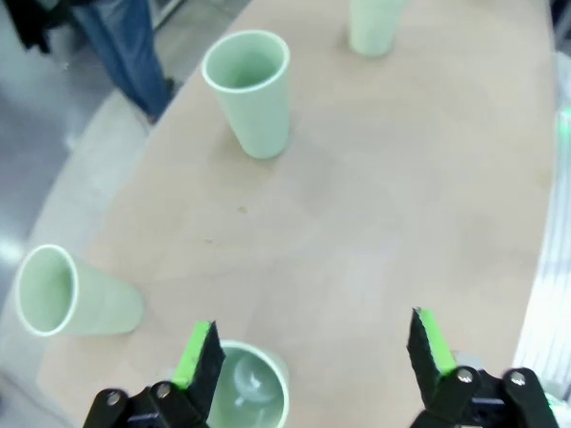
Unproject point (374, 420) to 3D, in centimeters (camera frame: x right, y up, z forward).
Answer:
(10.5, -24.4, 35.2)

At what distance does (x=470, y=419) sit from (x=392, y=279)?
33.4cm

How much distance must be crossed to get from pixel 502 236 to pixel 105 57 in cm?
139.6

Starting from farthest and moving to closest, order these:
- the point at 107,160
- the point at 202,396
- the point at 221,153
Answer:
the point at 107,160 > the point at 221,153 > the point at 202,396

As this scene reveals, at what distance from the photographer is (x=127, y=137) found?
163.4cm

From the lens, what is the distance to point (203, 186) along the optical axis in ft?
1.529

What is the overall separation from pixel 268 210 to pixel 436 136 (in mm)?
264

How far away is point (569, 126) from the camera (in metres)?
0.607

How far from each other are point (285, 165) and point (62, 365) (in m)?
0.433

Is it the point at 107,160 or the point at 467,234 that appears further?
the point at 107,160

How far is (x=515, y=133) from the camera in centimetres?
45.7

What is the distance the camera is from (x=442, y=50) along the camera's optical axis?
51.6 centimetres

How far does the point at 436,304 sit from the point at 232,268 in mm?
257

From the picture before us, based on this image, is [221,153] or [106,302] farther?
[221,153]

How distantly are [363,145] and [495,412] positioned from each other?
1.383 ft

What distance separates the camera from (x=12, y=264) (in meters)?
1.471

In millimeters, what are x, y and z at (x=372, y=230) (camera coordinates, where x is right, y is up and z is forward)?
(110, -21, 428)

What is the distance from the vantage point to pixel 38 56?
200.3cm

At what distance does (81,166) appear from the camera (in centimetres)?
161.0

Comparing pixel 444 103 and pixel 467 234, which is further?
pixel 444 103

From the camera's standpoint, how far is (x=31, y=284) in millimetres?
285

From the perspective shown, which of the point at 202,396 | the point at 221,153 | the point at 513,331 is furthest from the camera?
the point at 221,153

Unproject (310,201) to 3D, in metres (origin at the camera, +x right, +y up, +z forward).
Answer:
(0.032, 0.017, 0.447)
